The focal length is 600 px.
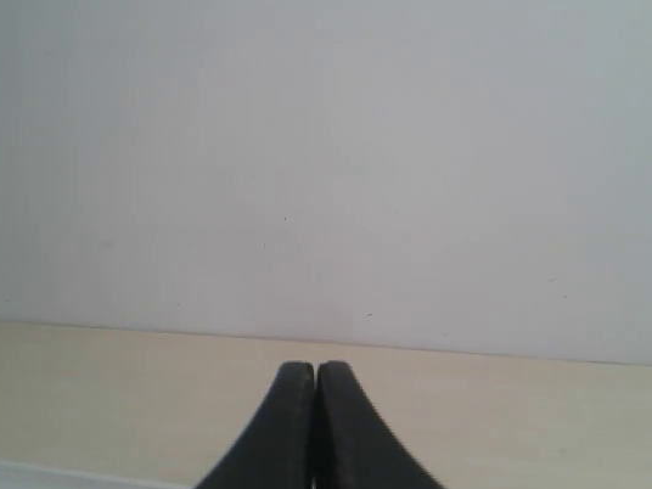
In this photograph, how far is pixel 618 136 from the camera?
555mm

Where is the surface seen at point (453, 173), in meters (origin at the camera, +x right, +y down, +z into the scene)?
(0.127, -0.071, 0.602)

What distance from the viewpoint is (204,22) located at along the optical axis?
58.5 centimetres

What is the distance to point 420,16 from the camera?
542mm

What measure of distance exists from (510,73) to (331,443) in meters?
0.523

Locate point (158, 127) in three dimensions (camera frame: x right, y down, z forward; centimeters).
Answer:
(-18.2, -12.8, 64.8)

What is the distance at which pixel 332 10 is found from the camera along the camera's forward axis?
1.822ft

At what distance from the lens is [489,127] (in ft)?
1.883

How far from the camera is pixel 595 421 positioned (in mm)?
587

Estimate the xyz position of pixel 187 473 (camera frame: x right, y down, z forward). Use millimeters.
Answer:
(-128, 212, 557)

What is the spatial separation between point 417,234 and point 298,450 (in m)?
0.568

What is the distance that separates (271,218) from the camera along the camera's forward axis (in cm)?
67.0

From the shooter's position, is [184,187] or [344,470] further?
[184,187]

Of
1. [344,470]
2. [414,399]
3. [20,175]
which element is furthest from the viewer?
[20,175]

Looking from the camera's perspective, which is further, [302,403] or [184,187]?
[184,187]

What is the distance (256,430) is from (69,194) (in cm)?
69.5

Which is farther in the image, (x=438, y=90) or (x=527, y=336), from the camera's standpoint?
(x=527, y=336)

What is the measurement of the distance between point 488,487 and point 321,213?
31.0 cm

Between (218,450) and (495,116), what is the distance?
0.415 metres

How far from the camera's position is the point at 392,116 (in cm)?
58.8

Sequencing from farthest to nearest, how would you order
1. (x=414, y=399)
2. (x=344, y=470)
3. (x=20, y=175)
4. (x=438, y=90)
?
(x=20, y=175)
(x=414, y=399)
(x=438, y=90)
(x=344, y=470)

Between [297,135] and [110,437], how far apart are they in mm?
362

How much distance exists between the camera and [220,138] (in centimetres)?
63.7
